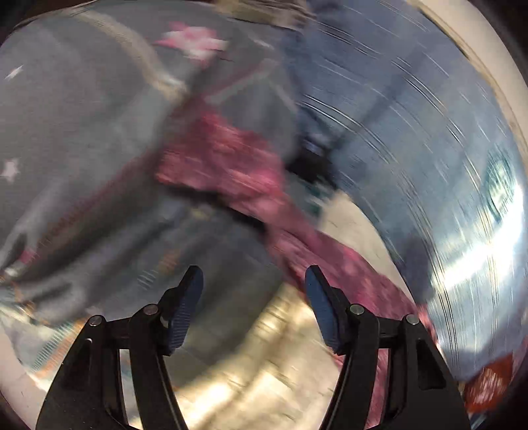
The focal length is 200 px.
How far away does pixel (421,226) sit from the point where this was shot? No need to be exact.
26 cm.

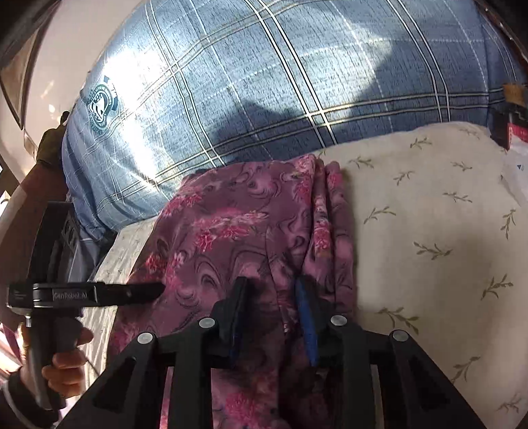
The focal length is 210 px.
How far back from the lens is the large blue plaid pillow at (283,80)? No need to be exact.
19 cm.

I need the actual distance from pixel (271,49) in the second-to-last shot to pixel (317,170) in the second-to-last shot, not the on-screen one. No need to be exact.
20 cm.

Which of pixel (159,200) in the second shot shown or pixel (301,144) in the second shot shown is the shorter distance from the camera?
Pixel (301,144) in the second shot shown.

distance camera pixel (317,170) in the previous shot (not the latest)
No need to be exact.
30 cm.

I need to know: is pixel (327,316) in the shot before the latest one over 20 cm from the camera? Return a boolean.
False

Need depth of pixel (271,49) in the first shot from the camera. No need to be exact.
20 cm.

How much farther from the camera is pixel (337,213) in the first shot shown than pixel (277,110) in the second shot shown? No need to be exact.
7 cm.

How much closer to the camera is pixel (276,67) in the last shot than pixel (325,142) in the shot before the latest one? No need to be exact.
11 cm.

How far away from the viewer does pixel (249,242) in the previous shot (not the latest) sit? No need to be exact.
20 cm.

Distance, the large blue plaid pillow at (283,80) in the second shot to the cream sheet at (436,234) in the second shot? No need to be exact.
20 cm.

